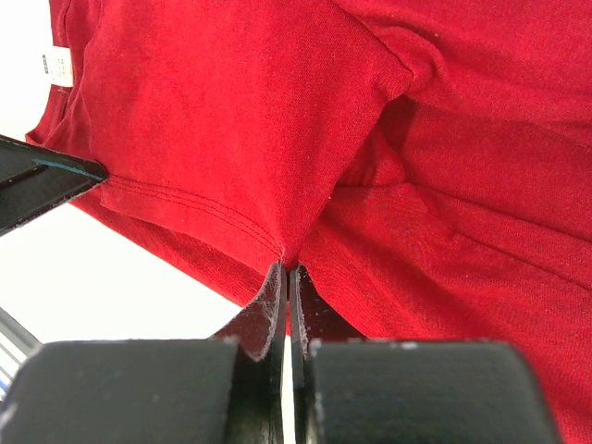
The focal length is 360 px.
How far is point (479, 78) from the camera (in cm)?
14.2
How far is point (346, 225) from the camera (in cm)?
17.8
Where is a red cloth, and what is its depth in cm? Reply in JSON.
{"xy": [398, 147], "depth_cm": 16.5}
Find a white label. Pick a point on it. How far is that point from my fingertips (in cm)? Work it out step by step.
Where the fingertips would meet: pixel (289, 273), depth ≈ 14.9 cm
White label: pixel (56, 57), depth ≈ 24.6 cm
Forward = object depth − fingertip depth = 24.6 − 14.9 = 9.7 cm
Right of the fingertips ≈ -16.1 cm
Down from the fingertips ≈ -13.4 cm
Distance = √(forward² + right² + down²) = √(9.7² + (-16.1)² + (-13.4)²) = 23.1 cm
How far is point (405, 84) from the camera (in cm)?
14.8
